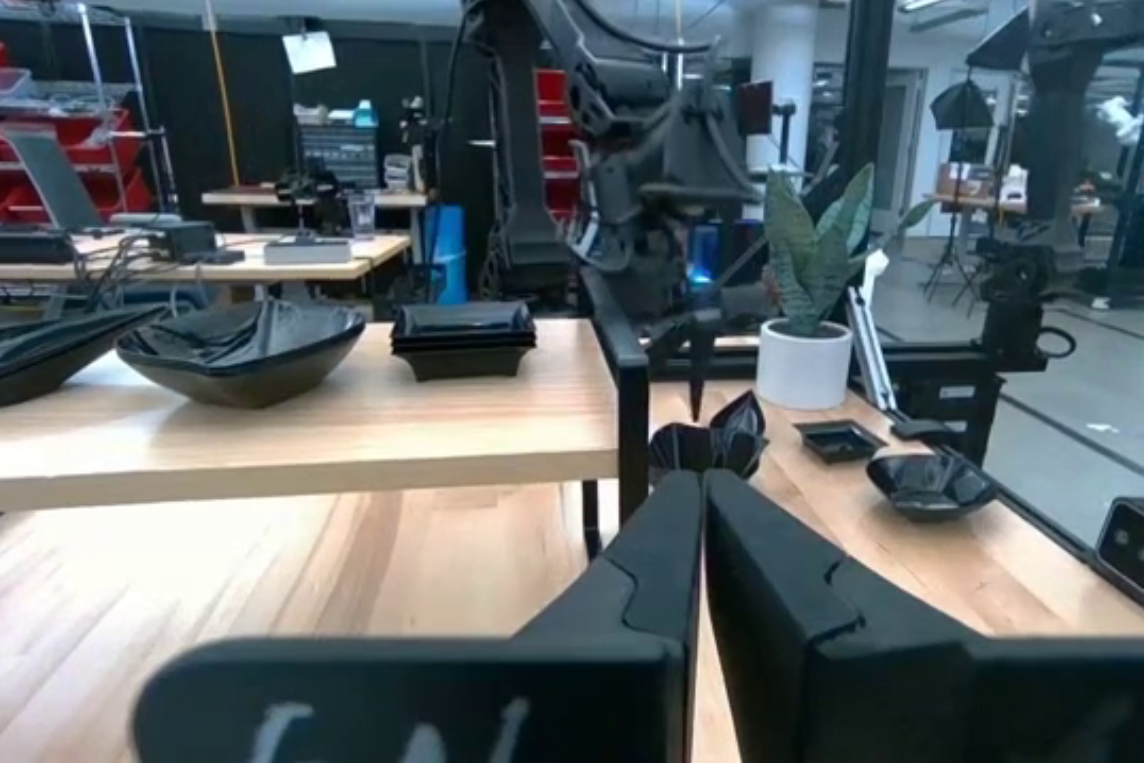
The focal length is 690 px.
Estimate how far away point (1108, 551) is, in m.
0.423
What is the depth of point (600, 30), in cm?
57.8
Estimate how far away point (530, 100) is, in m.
0.688
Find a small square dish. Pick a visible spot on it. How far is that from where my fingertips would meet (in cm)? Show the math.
Where the fingertips would meet: pixel (705, 508), depth: about 11.0 cm
Small square dish: pixel (840, 443), depth: about 60.0 cm
Ahead = object depth - fingertip depth = 60.0 - 11.0 = 49.0 cm
Right of the fingertips: about 16.3 cm
Down from the fingertips: about 2.9 cm
Total distance = sqrt(ahead^2 + right^2 + down^2) = sqrt(49.0^2 + 16.3^2 + 2.9^2) = 51.7 cm
